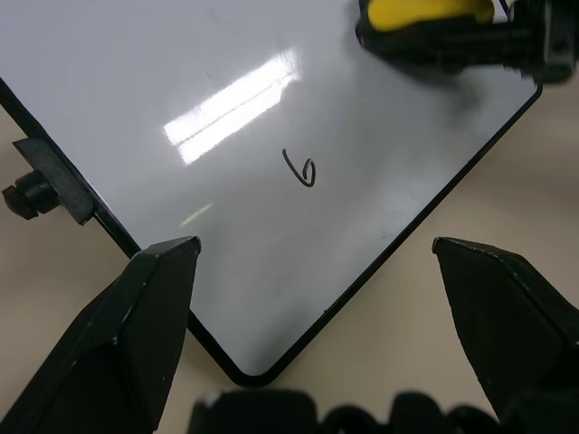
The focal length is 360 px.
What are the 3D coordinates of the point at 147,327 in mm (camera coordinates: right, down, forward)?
(-27, 21, 68)

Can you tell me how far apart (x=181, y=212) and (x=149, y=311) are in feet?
0.25

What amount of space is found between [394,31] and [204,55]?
3.70 inches

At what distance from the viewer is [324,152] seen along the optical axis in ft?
0.57

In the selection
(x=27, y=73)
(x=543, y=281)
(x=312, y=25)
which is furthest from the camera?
(x=312, y=25)

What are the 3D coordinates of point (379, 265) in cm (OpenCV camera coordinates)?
(4.6, 2.4, 18.3)

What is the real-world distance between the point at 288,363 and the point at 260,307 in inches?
1.16

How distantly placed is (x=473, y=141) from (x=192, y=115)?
0.562 ft

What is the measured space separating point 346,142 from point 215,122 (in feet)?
0.22

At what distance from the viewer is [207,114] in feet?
0.48

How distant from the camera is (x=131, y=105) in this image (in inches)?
5.28

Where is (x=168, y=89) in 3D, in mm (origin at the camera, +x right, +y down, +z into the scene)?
(-48, -51, 141)

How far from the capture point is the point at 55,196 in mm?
115

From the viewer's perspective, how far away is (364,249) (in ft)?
0.59

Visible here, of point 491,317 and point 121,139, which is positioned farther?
point 121,139

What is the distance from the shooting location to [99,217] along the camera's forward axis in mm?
127

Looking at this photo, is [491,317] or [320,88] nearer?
[491,317]

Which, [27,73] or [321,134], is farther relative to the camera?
[321,134]

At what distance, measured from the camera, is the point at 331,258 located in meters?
0.17

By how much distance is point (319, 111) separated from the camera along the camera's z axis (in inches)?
6.87

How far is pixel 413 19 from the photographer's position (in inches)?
6.68

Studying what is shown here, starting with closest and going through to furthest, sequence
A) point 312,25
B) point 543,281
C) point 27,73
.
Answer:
1. point 543,281
2. point 27,73
3. point 312,25

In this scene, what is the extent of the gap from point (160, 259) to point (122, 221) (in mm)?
63
